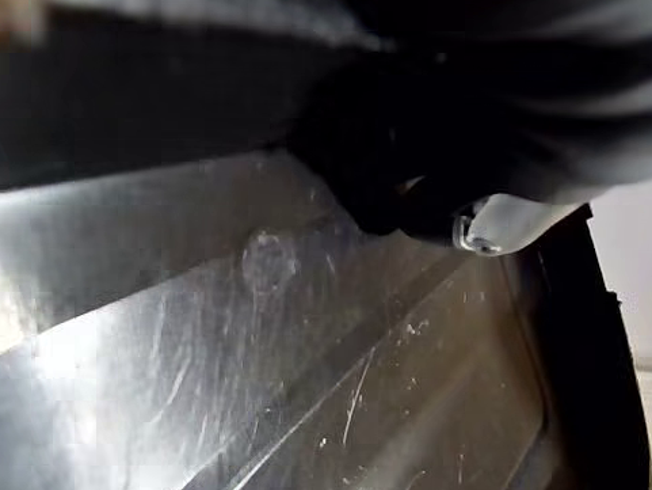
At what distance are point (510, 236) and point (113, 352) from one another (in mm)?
86

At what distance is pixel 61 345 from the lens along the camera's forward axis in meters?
0.06

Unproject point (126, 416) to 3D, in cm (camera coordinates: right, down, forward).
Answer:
(-3.1, 2.7, 6.0)

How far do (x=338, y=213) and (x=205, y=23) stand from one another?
2.01 inches

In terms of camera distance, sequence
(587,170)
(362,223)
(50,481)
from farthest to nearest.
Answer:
(362,223)
(587,170)
(50,481)

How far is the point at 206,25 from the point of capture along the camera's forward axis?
0.218ft

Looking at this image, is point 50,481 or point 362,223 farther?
point 362,223

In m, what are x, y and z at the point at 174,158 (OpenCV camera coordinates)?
(-0.027, -0.015, 0.072)

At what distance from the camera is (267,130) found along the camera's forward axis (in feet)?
0.28

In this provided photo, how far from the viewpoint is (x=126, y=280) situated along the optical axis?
0.220ft

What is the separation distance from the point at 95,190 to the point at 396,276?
0.278 feet

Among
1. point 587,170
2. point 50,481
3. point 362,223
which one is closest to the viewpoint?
point 50,481

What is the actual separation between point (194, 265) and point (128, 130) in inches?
0.97

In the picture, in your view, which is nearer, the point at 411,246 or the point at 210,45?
the point at 210,45

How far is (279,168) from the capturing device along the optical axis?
90 mm

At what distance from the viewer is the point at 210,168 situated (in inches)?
3.05

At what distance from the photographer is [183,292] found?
7.3 centimetres

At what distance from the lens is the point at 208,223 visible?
3.02 inches

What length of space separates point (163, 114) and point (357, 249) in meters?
0.06

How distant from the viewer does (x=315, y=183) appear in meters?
0.10

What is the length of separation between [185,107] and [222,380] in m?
0.05

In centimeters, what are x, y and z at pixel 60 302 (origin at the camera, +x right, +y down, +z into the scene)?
(-4.1, 0.9, 6.0)

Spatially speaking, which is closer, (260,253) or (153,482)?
(153,482)
